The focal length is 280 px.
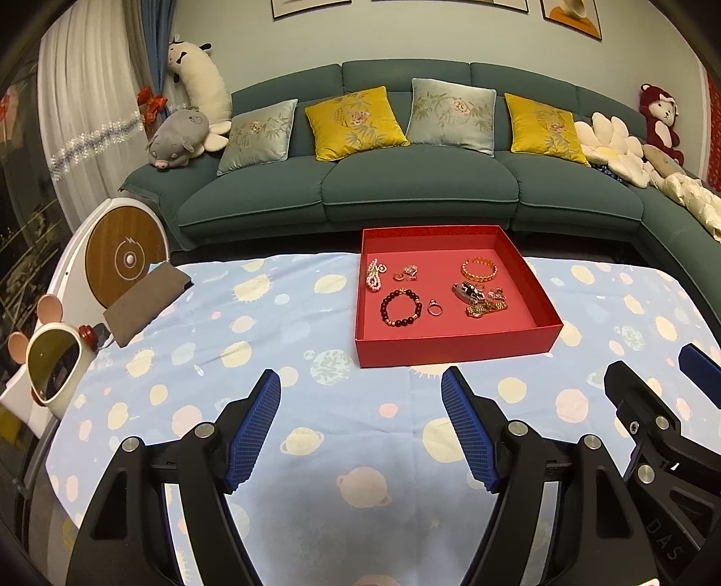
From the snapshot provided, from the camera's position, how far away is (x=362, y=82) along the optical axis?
1160mm

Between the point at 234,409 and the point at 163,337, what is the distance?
41.7 centimetres

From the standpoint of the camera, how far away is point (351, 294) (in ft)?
1.355

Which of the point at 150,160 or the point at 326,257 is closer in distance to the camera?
the point at 326,257

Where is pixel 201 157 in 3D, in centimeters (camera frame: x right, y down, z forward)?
(-84.2, -76.4, 114.4)

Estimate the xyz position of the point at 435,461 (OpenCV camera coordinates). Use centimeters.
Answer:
(6.8, 14.8, 22.4)

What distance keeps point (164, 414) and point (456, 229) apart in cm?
52.4

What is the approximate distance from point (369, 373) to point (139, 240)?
1.154m

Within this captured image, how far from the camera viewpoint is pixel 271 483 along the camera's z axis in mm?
220

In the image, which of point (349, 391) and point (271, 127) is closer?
point (349, 391)

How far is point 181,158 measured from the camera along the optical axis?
3.227 ft

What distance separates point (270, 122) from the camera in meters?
1.129

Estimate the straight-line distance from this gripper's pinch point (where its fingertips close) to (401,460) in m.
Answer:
0.154

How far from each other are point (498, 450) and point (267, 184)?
3.679 feet

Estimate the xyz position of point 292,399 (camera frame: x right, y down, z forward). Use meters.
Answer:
(-0.078, 0.107, 0.292)

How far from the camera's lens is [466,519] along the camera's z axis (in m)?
0.176

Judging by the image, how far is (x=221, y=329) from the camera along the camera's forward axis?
385 millimetres

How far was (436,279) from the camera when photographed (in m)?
0.418

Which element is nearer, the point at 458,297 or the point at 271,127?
the point at 458,297

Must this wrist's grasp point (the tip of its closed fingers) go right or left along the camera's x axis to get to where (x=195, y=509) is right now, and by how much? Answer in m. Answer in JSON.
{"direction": "left", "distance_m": 0.039}

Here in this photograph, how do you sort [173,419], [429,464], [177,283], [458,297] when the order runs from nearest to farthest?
[429,464] < [173,419] < [458,297] < [177,283]

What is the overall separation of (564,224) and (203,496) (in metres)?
1.195

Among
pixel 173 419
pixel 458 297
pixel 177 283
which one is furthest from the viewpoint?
pixel 177 283

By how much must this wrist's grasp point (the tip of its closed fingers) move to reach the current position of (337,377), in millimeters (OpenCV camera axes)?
(-27, 50, 179)

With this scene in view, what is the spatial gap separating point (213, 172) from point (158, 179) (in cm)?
33.0

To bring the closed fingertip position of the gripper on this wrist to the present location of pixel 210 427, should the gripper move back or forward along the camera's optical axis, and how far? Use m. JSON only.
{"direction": "back", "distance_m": 0.059}

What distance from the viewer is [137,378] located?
32.0cm
